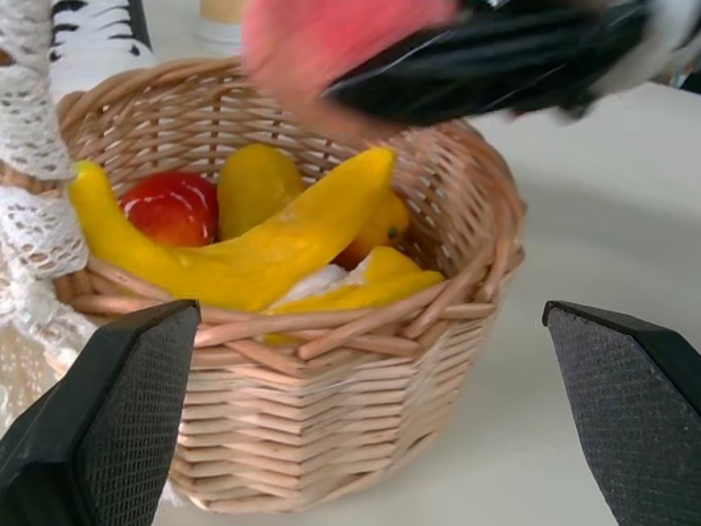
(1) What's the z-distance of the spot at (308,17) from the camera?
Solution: 13.7 cm
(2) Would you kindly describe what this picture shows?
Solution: A wicker basket with white lace on its left side holds yellow, red and orange fruit on a pale surface, with two dark gripper fingers in front and a blurry pink and black object above.
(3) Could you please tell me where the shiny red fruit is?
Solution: In the wicker basket
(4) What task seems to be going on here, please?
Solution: The gripper seems to be picking fruit from a basket or placing fruit into it.
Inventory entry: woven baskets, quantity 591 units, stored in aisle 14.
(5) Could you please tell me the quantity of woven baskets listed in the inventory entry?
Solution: The entry lists 591 units of woven baskets.
